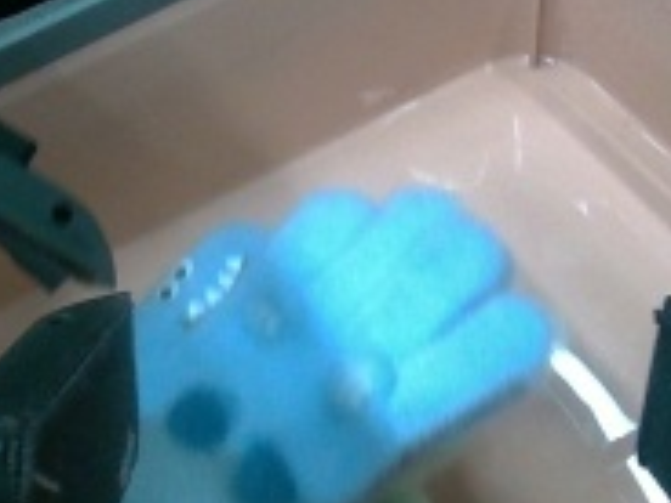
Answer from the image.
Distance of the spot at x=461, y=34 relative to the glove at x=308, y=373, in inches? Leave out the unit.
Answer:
7
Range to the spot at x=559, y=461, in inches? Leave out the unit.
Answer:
8
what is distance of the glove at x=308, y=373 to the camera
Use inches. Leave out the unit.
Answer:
6
